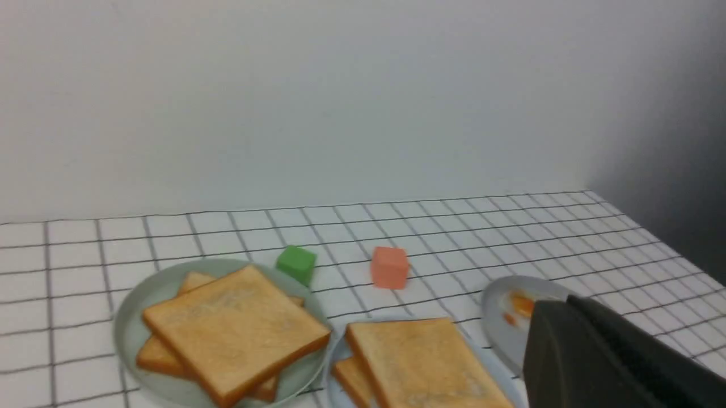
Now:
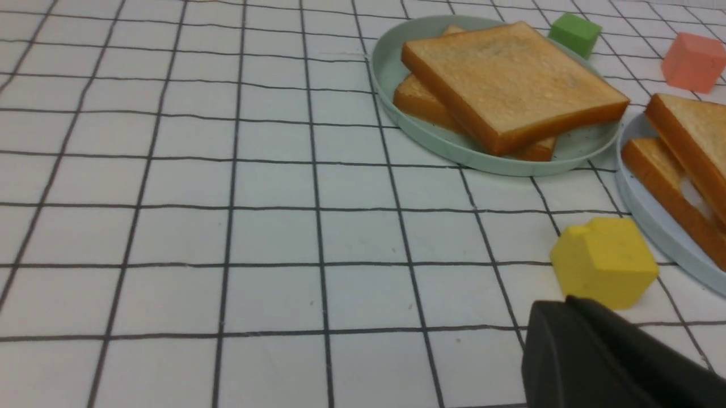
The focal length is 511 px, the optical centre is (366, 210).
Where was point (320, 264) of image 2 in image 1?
out of view
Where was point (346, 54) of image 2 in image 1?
[93, 314]
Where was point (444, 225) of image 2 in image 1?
out of view
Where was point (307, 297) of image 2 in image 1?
out of view
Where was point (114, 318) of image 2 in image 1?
out of view
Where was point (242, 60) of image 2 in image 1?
out of view
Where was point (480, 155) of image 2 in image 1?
[212, 407]
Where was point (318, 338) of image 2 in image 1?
out of view
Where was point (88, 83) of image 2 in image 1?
out of view
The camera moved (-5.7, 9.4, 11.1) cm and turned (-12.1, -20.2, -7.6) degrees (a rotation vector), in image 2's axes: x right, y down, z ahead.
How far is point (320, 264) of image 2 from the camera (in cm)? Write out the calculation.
In image 1: out of view, so can't triangulate
Depth ~ 26.7 cm
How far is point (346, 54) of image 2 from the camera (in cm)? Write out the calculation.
In image 1: (93, 314)
Lens distortion: small
With the camera's turn undone = (93, 314) rotated by (12.1, 20.2, 7.6) degrees = (294, 177)
Shift in y = 177 - 54 = 123 px
Pixels from centre = 177 - 210 = -33 px
Depth = (focal length * move down - pixels from centre * move ahead) / shift = (511 * 9.4 - (-33) * 11.1) / 123 = (4803.4 - (-366.3)) / 123 = 5169.7 / 123 = 42.0 cm
